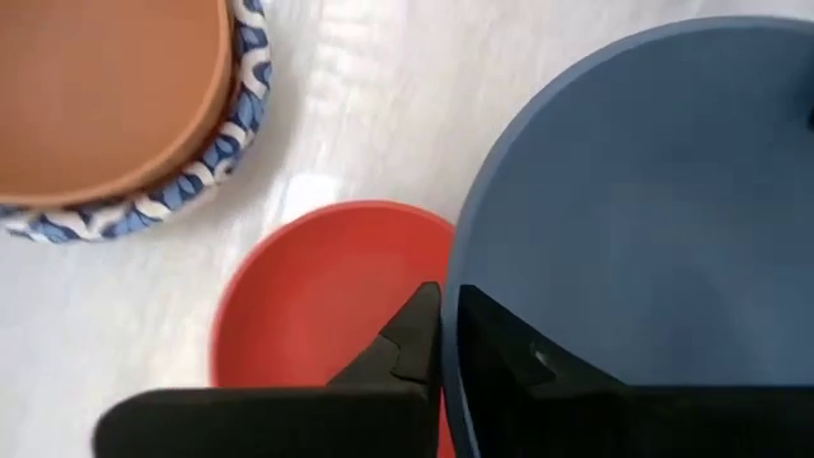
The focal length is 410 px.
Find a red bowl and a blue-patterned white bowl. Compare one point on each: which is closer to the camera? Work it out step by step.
Red bowl: pixel (328, 277), depth ≈ 23.4 cm
Blue-patterned white bowl: pixel (94, 222), depth ≈ 18.3 cm
Comparison: 18.3 < 23.4
Closer: blue-patterned white bowl
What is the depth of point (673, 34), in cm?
9.2
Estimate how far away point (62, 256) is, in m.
0.239
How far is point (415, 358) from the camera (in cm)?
6.6
